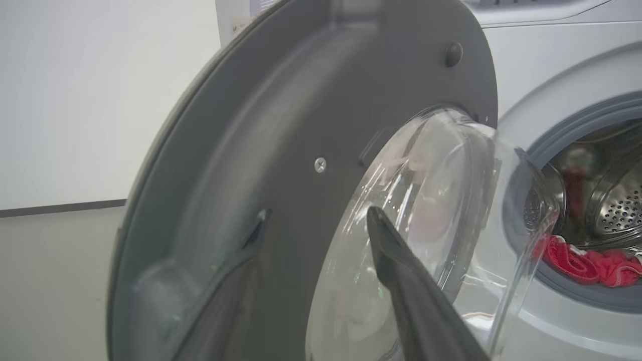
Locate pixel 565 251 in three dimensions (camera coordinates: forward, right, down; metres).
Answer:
(0.436, 0.450, 0.107)

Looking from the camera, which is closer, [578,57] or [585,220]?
[578,57]

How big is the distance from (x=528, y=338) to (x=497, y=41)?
53.3 cm

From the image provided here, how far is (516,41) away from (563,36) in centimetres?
5.3

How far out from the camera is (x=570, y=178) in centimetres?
39.2

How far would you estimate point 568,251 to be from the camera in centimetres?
43.5

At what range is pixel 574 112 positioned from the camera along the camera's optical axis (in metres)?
0.33

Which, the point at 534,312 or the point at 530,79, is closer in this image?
the point at 530,79

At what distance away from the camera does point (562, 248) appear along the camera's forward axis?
1.438ft

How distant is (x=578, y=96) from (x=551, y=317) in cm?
38.9

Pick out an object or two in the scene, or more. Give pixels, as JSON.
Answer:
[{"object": "washing machine door", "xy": [251, 150]}]

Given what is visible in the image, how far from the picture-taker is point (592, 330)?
1.312 ft

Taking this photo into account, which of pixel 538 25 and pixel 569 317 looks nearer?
pixel 538 25

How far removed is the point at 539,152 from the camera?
366mm

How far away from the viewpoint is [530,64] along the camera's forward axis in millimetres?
327

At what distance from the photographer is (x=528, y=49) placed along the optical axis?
0.32m

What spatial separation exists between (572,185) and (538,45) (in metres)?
0.24

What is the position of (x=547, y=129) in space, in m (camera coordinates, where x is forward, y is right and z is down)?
(0.351, 0.335, -0.097)
